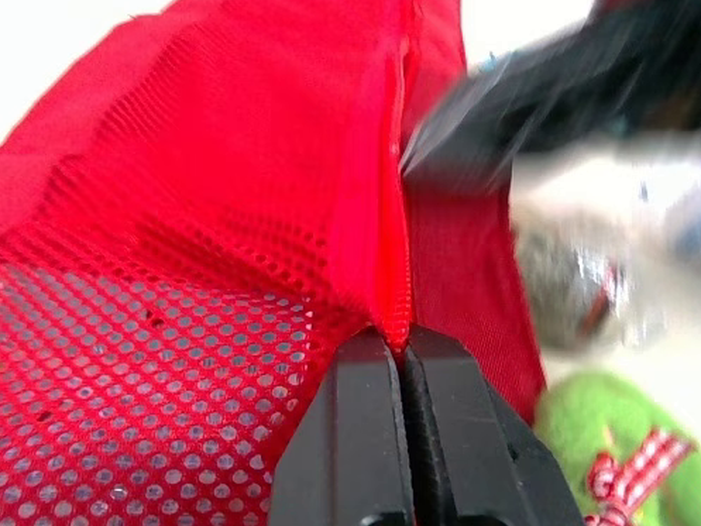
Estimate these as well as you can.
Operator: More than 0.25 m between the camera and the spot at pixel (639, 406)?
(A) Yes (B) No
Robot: (B)
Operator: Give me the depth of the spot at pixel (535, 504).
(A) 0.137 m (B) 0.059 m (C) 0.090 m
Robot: (B)
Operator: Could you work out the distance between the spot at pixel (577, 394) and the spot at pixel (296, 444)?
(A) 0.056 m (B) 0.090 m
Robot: (B)
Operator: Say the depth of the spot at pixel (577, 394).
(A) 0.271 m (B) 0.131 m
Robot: (B)
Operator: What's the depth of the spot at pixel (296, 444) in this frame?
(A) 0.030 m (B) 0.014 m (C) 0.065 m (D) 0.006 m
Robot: (C)
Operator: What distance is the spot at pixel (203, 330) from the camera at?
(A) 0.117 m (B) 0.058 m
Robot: (A)
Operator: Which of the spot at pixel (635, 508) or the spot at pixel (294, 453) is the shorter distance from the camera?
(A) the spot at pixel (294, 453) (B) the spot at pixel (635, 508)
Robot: (A)
